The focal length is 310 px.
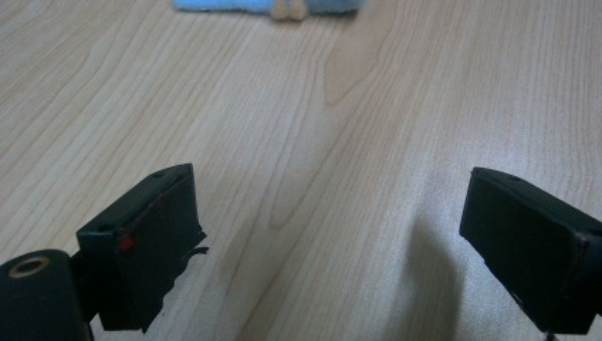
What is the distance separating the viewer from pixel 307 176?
0.120 m

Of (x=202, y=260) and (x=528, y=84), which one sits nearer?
(x=202, y=260)

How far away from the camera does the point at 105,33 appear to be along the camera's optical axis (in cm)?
16.6

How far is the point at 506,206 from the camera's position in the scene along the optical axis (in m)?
0.073

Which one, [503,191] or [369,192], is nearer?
[503,191]

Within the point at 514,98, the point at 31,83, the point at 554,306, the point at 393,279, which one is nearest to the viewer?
the point at 554,306

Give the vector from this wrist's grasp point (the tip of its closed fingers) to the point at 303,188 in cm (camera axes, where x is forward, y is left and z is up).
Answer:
(0.6, 0.9, 0.0)

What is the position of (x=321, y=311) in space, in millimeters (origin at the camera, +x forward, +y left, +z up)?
(99, -7, -46)

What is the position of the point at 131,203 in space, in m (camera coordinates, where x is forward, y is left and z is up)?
(0.071, 0.039, -0.008)

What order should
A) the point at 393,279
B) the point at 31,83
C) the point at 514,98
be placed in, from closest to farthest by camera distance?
the point at 393,279, the point at 514,98, the point at 31,83

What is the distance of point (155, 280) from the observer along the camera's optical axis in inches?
2.89

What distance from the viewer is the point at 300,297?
102 millimetres

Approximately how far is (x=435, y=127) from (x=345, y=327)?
0.084 m

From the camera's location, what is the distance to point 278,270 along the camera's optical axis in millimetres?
106

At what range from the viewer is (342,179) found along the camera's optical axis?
0.119 metres

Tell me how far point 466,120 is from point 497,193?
6.1 cm

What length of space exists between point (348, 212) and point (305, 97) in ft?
0.183

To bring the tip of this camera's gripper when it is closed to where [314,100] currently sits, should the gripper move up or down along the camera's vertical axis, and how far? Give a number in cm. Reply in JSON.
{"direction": "up", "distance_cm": 3.8}

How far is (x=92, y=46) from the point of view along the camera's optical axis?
16.2 centimetres

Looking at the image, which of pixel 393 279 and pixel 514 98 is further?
pixel 514 98

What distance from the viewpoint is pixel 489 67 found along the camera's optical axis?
138 mm

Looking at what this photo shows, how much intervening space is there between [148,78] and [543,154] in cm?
17.5

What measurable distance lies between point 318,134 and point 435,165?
47mm

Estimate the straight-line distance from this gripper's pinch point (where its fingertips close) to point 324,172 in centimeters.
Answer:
1.0

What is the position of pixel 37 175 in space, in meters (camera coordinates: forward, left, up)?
(0.130, 0.112, -0.002)

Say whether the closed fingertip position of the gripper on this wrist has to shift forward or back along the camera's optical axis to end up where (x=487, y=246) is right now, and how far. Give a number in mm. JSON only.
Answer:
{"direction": "back", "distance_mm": 32}

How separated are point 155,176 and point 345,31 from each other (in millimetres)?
116
